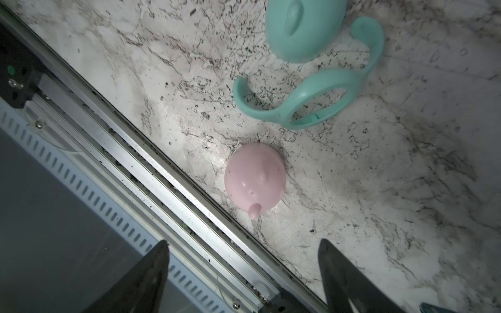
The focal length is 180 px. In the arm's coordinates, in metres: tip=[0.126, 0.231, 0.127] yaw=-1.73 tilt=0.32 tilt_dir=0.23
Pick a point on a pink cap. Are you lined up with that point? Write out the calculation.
Pink cap: pixel (255, 179)
Going straight down, the gripper lands at: (254, 198)
Error right in the image ≈ 0.001 m
Error up in the image ≈ 0.016 m
Image right, in the arm's axes = (cos(yaw), sin(yaw)) = (cos(-1.73), sin(-1.73)) = (-0.159, -0.987)
Image up, in the arm's axes = (-sin(yaw), cos(yaw)) = (0.987, -0.159)
Move = error right · image right + error up · image up = 0.001 · (-0.159, -0.987) + 0.016 · (0.987, -0.159) = (0.016, -0.004) m
New position = tip + move = (0.126, 0.231) + (0.016, -0.004) = (0.142, 0.227) m
Length of the move = √(0.016² + (-0.004)²) = 0.016 m
Lined up (within 0.02 m)? 0.016 < 0.02, so yes
